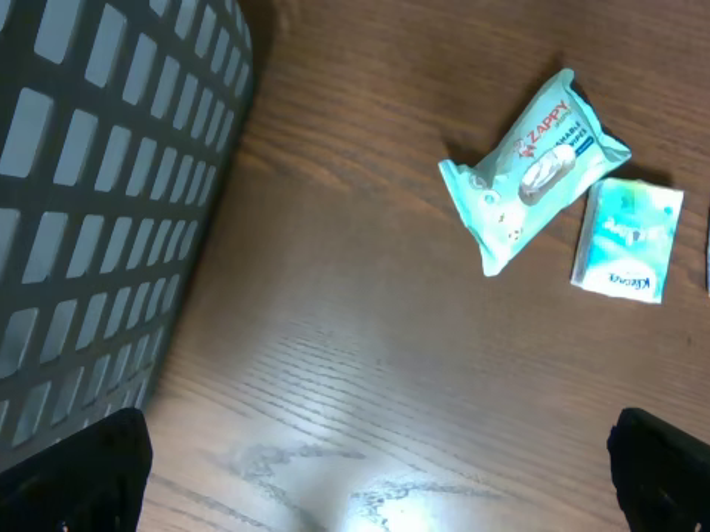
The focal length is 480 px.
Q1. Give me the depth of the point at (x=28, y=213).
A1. Roughly 15.7 centimetres.

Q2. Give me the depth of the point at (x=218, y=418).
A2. Roughly 36.3 centimetres.

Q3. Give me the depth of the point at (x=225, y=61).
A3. Roughly 26.5 centimetres.

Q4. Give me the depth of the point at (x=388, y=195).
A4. Roughly 34.2 centimetres.

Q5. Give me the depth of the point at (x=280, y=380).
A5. Roughly 35.6 centimetres.

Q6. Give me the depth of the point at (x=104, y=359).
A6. Roughly 25.0 centimetres.

